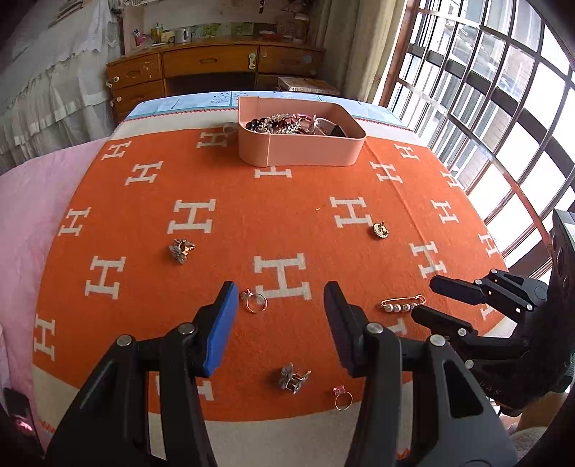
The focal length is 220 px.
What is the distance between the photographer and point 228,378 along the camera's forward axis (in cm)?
12.9

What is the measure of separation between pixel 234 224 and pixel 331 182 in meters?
0.132

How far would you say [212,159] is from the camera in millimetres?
269

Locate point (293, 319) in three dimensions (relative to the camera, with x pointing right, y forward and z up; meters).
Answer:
(0.008, 0.163, -0.073)

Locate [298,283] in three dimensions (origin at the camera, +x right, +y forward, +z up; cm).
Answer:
(1.3, 18.2, -4.8)

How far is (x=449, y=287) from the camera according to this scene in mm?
151

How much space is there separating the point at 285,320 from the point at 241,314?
34mm

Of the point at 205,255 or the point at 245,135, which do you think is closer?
the point at 205,255

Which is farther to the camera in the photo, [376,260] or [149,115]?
[149,115]

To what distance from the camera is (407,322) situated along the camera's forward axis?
0.168 meters

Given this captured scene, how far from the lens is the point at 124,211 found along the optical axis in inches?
7.94

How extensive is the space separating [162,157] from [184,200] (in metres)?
0.100

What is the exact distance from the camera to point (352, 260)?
0.202 m

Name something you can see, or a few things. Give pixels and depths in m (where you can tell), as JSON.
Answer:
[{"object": "whole orange blanket", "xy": [234, 223], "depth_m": 0.212}, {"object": "small ring", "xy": [256, 302]}, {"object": "pink tray", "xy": [306, 153], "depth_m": 0.263}, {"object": "flower clip", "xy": [293, 377], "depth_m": 0.130}, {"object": "round gold brooch", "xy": [380, 230], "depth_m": 0.225}]

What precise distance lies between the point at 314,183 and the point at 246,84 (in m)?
1.096

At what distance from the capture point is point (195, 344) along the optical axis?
7.0 cm

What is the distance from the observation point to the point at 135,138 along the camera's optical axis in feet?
0.955

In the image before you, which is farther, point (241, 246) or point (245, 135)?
point (245, 135)
